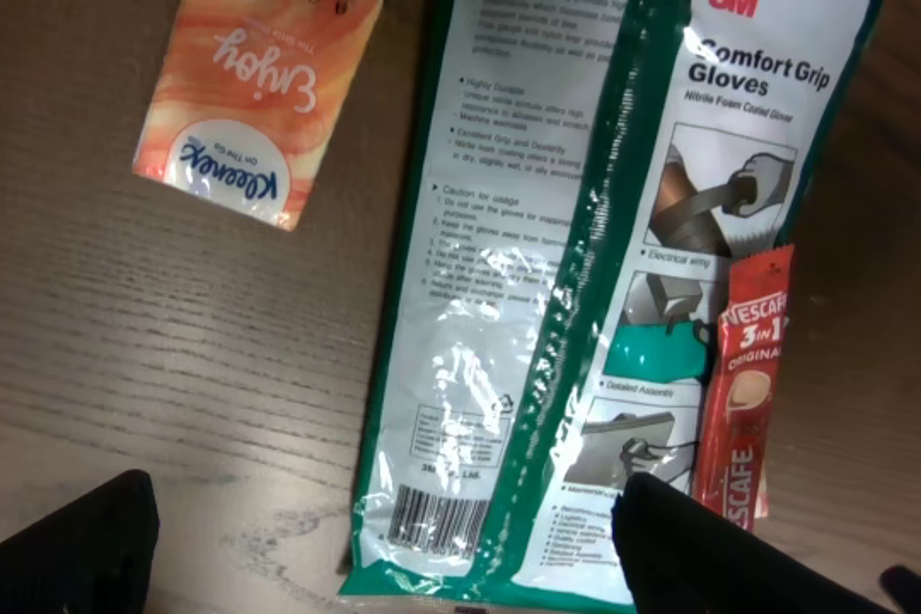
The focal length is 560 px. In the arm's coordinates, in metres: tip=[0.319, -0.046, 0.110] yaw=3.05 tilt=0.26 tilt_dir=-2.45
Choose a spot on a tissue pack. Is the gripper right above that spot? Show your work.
Tissue pack: pixel (258, 103)
Going straight down, the gripper lands at: (319, 310)
Error right in the picture ~ -0.018 m
Error up in the picture ~ 0.072 m
Picture right, in the arm's axes = (cos(yaw), sin(yaw)) = (cos(3.05), sin(3.05)) = (-0.996, 0.091)
Picture up, in the arm's axes = (-sin(yaw), cos(yaw)) = (-0.091, -0.996)
Move = error right * picture right + error up * picture up = -0.018 * (-0.996, 0.091) + 0.072 * (-0.091, -0.996) = (0.011, -0.073) m
Target = tip + move = (0.319, -0.046) + (0.011, -0.073) = (0.330, -0.119) m
Length of the move = sqrt(0.011**2 + (-0.073)**2) = 0.074 m
Lined up (within 0.02 m)? 0.074 >= 0.02, so no
